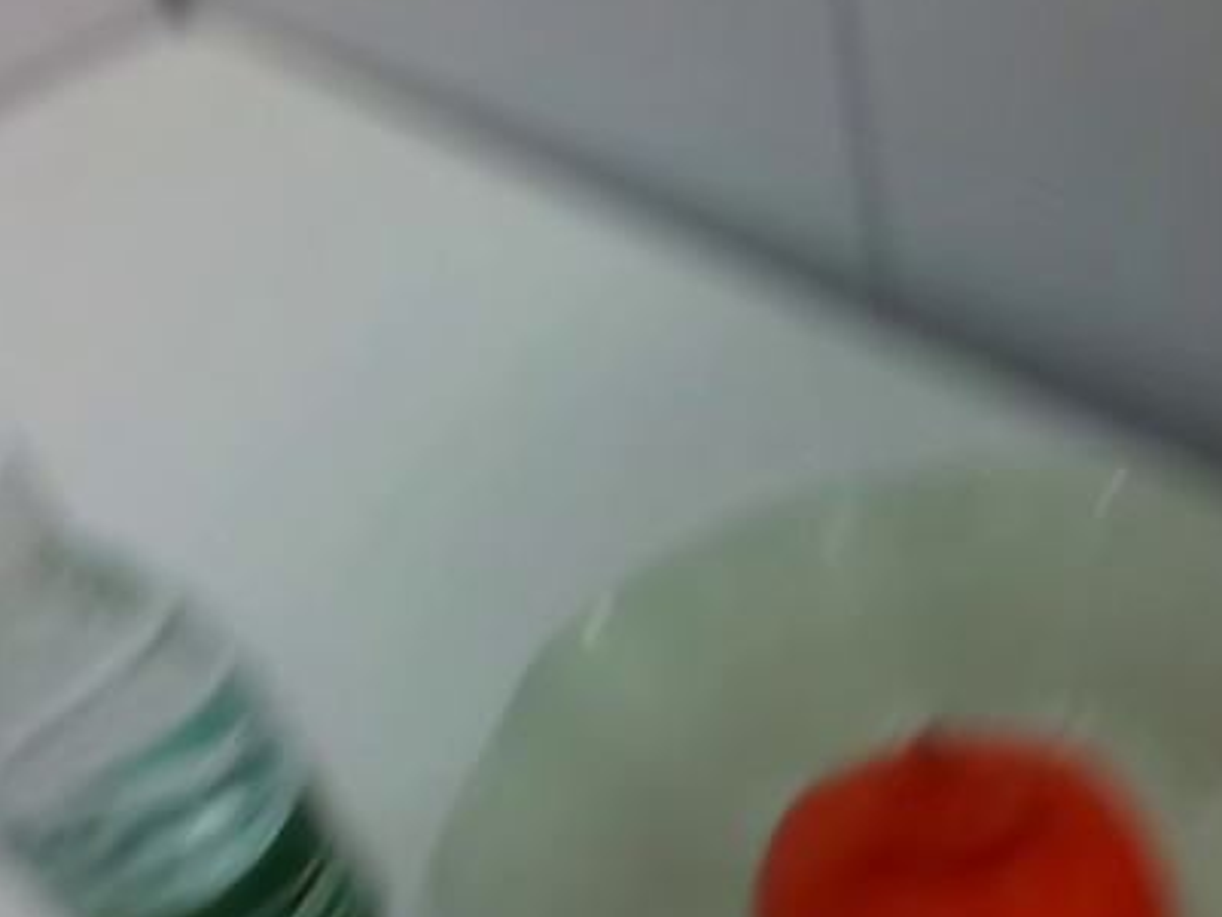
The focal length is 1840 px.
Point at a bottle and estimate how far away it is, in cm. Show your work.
Pixel: (126, 787)
Opposite edges: (10, 859), (235, 649)
Size in the image = √((235 - 10)² + (859 - 649)²) = 308 px
Actual size ≈ 5.8 cm
Depth = focal length × actual size / size in the image = 1840 × 5.8 / 308 = 34.6 cm
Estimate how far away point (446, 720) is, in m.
0.492
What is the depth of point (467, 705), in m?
0.494
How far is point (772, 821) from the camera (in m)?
0.439
